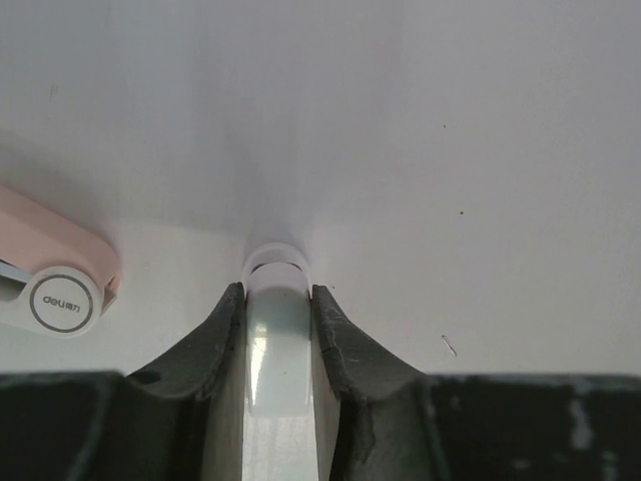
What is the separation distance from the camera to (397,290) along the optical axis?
0.608ft

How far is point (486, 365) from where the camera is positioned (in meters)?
0.200

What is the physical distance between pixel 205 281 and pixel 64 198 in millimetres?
62

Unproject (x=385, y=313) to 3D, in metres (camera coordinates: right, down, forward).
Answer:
(0.027, 0.031, 0.187)

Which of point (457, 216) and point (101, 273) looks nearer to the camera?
point (101, 273)

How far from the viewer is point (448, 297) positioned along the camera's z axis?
0.189 metres

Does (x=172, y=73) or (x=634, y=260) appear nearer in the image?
(x=172, y=73)

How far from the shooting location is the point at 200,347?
8.9 centimetres

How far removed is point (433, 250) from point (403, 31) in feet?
0.279

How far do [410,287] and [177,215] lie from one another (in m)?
0.100

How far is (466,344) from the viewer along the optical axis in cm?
19.6

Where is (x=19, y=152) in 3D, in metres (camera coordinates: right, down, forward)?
(-0.112, -0.033, 0.151)

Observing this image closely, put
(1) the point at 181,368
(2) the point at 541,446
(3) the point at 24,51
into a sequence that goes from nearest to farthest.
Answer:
(2) the point at 541,446 < (1) the point at 181,368 < (3) the point at 24,51

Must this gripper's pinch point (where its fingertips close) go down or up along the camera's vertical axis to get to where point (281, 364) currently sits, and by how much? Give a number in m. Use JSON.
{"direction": "down", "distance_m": 0.023}

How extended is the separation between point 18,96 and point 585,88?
0.700 feet

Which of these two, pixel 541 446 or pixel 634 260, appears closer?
pixel 541 446

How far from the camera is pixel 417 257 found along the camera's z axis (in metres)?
0.183

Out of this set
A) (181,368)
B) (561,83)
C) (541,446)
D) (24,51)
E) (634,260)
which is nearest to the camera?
(541,446)

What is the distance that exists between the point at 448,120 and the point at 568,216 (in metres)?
0.067

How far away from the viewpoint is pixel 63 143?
0.153m

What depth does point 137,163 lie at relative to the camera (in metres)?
0.158

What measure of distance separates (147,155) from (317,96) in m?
0.068

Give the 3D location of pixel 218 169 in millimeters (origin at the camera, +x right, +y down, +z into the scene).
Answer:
(-39, -27, 163)

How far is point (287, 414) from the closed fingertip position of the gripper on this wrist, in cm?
4.7

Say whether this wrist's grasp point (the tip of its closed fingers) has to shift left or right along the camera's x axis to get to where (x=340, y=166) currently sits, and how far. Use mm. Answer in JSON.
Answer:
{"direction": "right", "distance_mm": 21}

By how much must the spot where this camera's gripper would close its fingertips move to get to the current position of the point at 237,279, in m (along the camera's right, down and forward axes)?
(-0.020, -0.003, 0.026)

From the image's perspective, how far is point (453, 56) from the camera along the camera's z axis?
0.165 m
